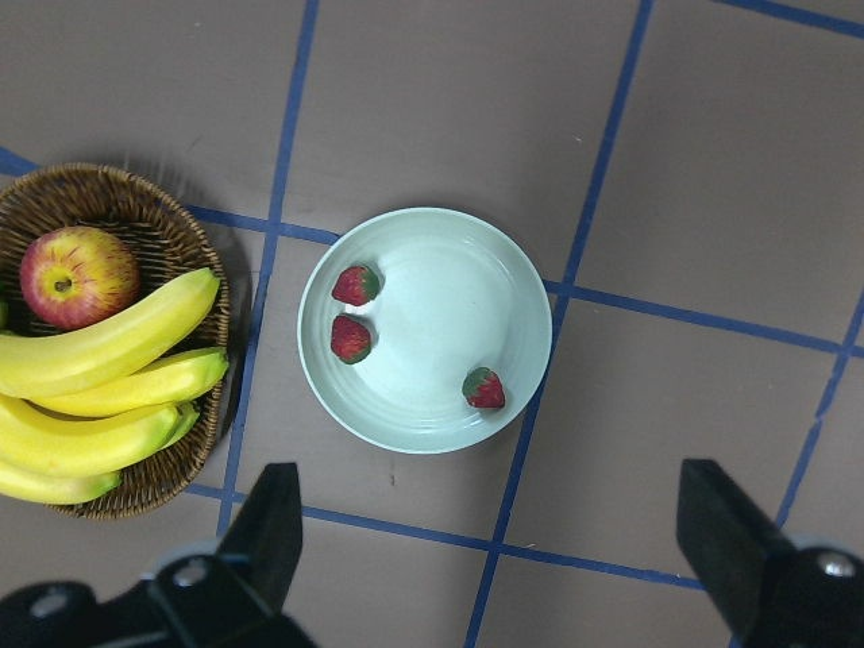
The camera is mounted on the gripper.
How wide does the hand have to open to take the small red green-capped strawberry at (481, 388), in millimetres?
Around 32 mm, I'd say.

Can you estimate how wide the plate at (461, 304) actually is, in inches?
Just about 7.8 in.

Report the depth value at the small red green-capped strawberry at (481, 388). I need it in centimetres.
Close to 49.5 cm.

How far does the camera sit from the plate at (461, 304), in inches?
20.0 in.

